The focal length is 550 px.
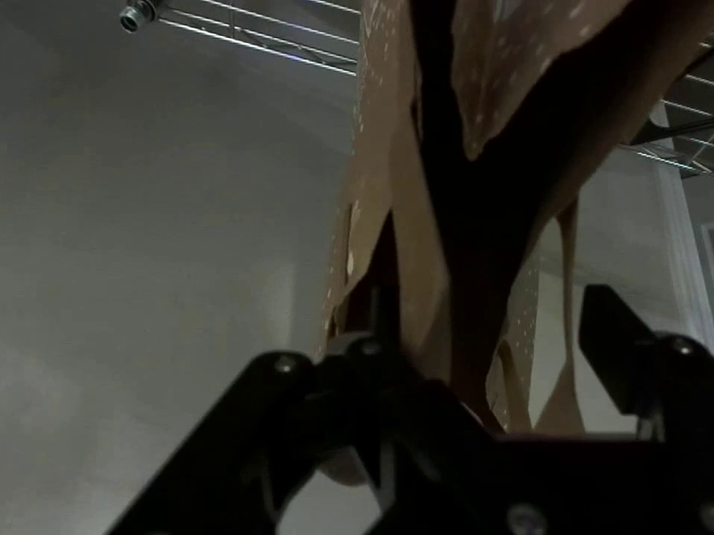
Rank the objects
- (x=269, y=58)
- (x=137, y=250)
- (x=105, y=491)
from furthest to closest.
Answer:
(x=269, y=58) → (x=137, y=250) → (x=105, y=491)

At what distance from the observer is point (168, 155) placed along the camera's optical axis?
1.953ft

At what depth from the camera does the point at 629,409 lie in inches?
5.26

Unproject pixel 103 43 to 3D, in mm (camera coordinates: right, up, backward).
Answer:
(-285, 254, -641)

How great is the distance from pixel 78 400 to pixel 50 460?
0.05 meters

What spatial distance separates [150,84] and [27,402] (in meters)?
0.36

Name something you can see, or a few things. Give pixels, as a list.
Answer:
- slimmer strap (565,328)

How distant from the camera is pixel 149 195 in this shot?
56.6 cm

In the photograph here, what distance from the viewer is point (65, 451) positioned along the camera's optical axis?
44.8 cm

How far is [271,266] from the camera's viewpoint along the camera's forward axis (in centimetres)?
57.0

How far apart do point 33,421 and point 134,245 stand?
0.568 feet

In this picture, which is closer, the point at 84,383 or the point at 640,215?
the point at 84,383

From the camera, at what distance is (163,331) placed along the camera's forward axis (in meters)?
0.51

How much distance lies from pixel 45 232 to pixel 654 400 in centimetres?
53.9

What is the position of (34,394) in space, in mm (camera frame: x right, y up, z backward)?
(-258, -103, -459)

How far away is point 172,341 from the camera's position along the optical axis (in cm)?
50.8

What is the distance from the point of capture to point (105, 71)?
62.4cm

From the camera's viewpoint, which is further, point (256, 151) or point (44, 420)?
point (256, 151)
